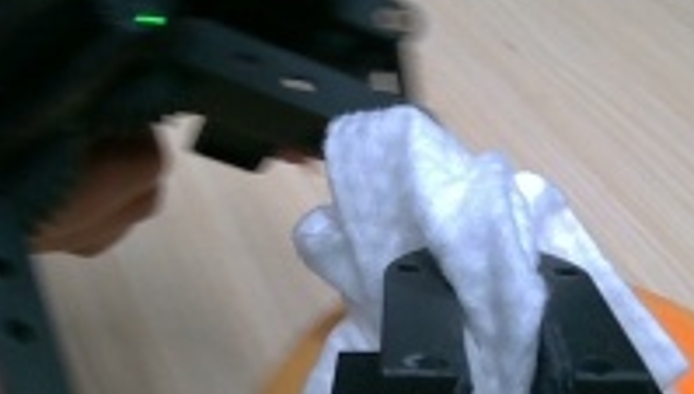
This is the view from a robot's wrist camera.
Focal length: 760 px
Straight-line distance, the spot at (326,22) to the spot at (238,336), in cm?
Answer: 13 cm
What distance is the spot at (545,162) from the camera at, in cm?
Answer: 35 cm
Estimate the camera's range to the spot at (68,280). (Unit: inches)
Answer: 10 in
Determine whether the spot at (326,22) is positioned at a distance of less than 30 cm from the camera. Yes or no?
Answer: Yes
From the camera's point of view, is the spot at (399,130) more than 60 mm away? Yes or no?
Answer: Yes
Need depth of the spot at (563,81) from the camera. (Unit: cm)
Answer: 40 cm
